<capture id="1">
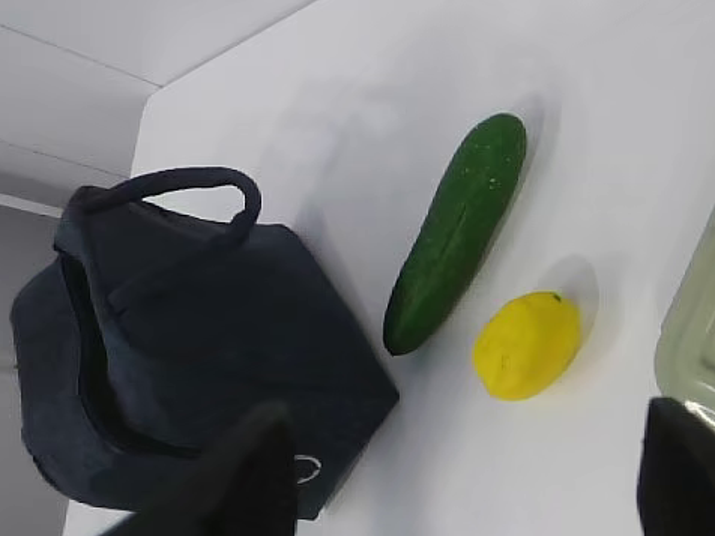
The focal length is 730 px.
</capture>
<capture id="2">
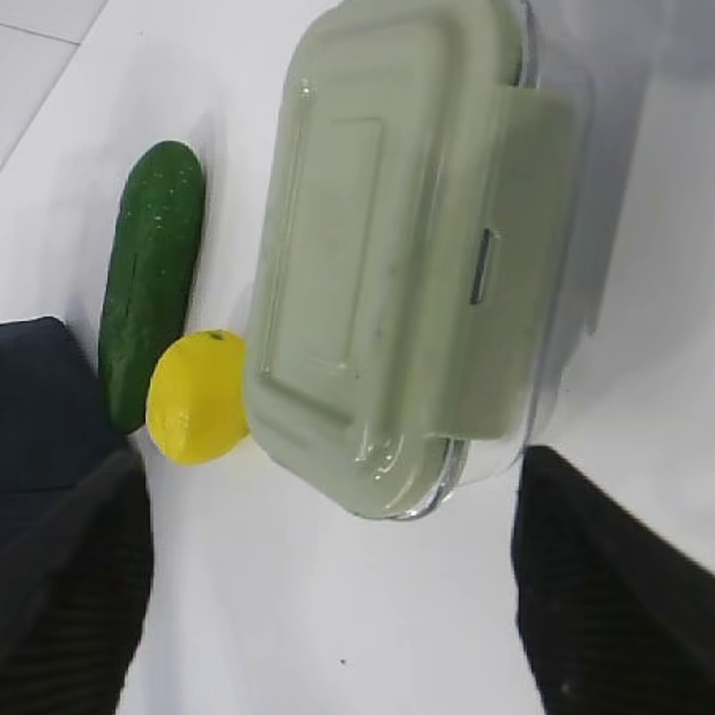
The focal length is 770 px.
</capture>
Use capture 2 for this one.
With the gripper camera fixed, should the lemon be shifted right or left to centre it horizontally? Right.
